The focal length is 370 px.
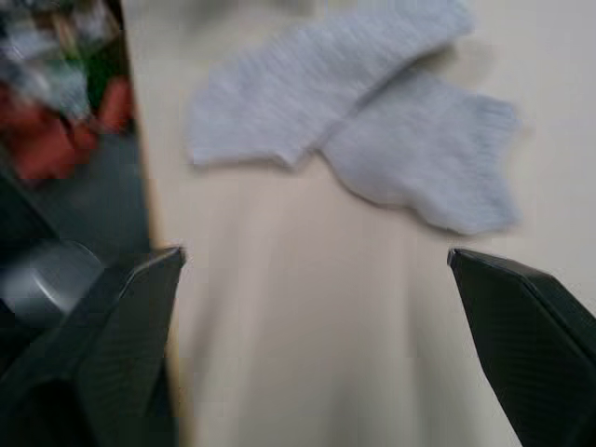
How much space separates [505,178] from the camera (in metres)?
0.16

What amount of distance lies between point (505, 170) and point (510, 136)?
0.02 metres

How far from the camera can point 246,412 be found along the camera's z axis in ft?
0.43

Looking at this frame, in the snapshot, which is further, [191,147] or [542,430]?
[191,147]

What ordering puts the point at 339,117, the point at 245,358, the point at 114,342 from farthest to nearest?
1. the point at 339,117
2. the point at 245,358
3. the point at 114,342

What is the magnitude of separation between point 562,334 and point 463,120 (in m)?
0.15

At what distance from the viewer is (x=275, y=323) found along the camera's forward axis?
0.15 meters

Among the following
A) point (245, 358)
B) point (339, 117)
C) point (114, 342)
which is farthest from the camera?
point (339, 117)

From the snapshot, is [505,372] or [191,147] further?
[191,147]

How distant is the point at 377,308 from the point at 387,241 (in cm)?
3.1

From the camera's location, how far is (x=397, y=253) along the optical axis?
0.15 metres

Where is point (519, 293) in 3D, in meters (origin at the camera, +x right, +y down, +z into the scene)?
(0.043, 0.014, 0.071)

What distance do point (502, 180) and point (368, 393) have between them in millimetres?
108

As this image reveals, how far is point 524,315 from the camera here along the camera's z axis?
7.0 centimetres

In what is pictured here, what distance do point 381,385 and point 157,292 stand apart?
0.08 m

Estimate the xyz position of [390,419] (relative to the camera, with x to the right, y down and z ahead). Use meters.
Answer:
(0.030, 0.065, 0.118)

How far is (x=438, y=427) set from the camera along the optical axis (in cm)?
11.1

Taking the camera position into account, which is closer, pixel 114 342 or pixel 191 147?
pixel 114 342

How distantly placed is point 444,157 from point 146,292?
5.87 inches

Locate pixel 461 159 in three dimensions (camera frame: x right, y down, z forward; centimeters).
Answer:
(7.7, -2.9, 17.2)

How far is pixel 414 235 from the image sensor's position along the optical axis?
156 millimetres

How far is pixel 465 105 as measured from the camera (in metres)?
0.19

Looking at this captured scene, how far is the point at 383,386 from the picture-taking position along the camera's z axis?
12.5 centimetres
